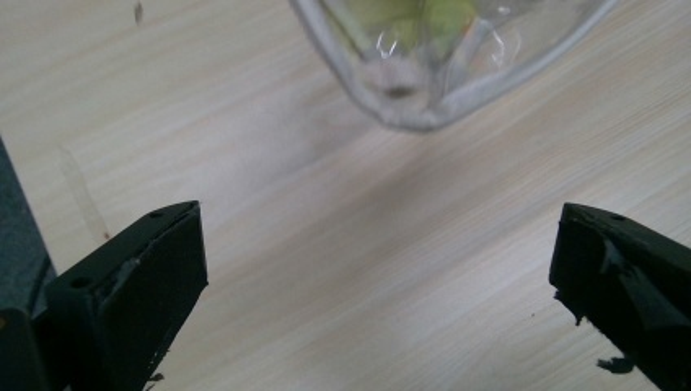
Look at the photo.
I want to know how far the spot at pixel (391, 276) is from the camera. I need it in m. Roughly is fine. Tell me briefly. It's about 0.21 m away.
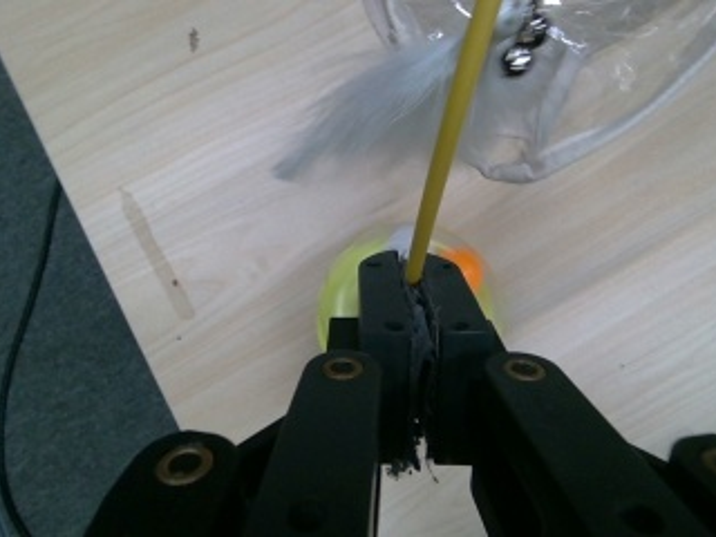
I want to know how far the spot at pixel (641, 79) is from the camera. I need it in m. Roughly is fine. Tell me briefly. It's about 0.29 m away.
